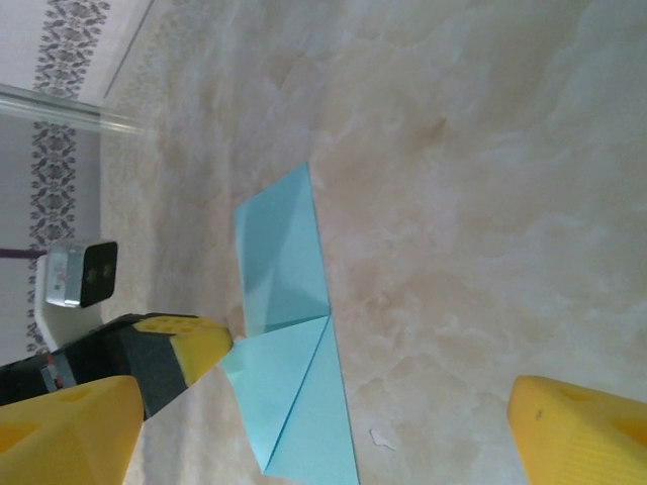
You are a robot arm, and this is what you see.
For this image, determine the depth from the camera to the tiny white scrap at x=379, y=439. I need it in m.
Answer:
Somewhere near 0.201 meters.
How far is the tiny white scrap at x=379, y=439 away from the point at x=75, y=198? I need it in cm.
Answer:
Close to 79.8 centimeters.
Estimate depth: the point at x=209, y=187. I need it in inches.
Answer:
14.4 inches.
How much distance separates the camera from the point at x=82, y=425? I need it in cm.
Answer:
I'd estimate 7.2 centimeters.
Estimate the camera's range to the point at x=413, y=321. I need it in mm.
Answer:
I'd say 187 millimeters.
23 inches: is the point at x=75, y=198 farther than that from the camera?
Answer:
Yes
